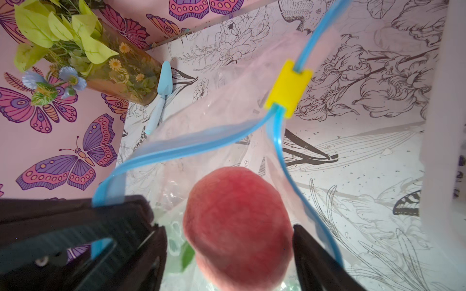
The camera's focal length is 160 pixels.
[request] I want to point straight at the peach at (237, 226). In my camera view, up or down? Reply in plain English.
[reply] Go up.
